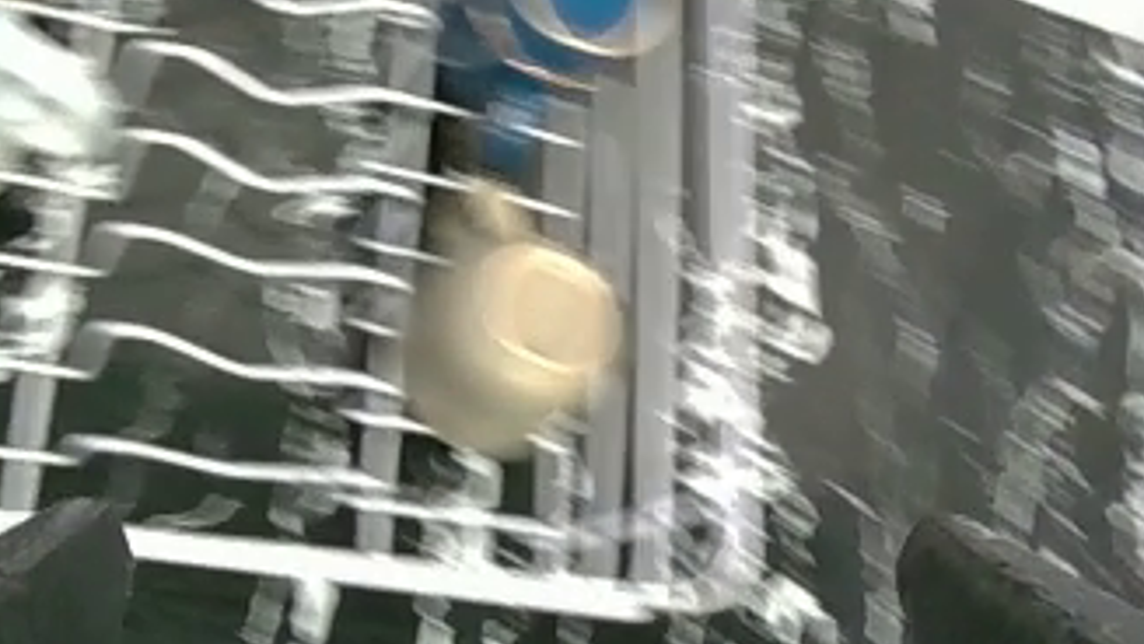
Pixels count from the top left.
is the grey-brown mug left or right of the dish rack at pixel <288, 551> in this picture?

Right.

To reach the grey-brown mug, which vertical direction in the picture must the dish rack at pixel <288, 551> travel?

Up.

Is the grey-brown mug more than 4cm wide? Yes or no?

Yes.

